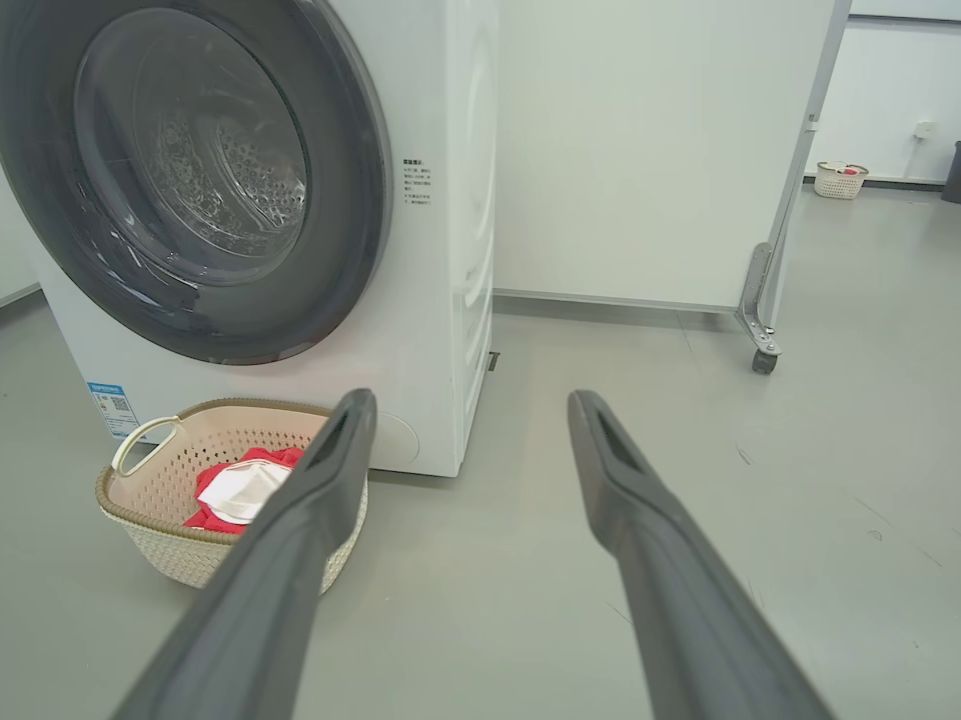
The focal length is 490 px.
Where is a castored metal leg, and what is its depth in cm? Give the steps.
Location: (761, 258)
Edge pixels: (752, 256), (762, 373)
Size in pixels = √((762 - 752)² + (373 - 256)²) = 117 px
Physical size ≈ 24.8 cm
Depth = focal length × physical size / size in pixels = 490 × 24.8 / 117 = 103.9 cm
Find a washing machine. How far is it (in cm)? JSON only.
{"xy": [245, 141], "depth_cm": 52.0}
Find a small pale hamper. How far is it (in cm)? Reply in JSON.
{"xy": [183, 553], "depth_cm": 52.5}
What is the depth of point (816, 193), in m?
2.33
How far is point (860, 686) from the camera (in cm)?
50.0
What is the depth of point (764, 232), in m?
0.98
